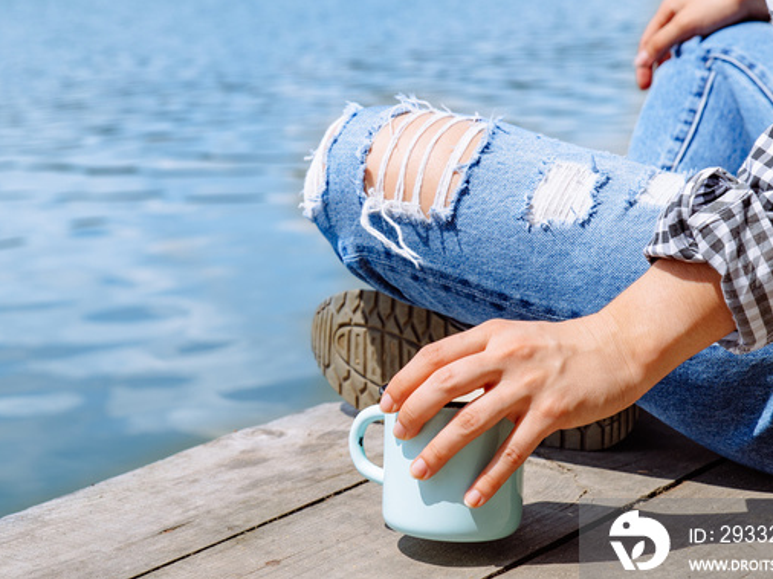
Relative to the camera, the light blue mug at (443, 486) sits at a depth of 1.1 m.
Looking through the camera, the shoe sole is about 1.3 m away.
